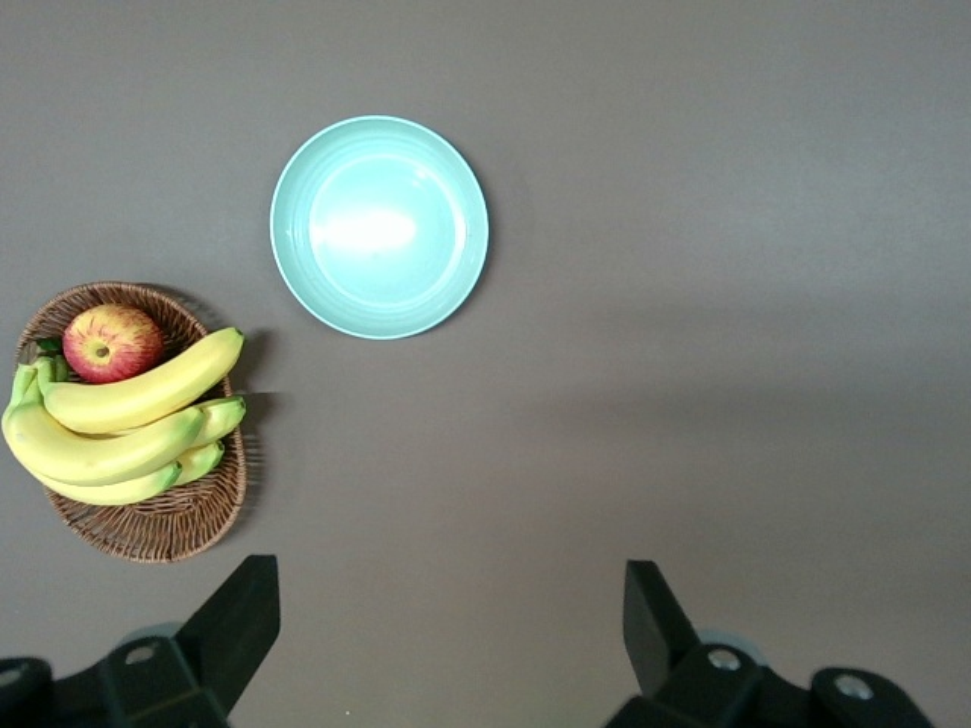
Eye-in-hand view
The straight-line distance between the gripper tips and the plate at column 380, row 220 is 444 mm.
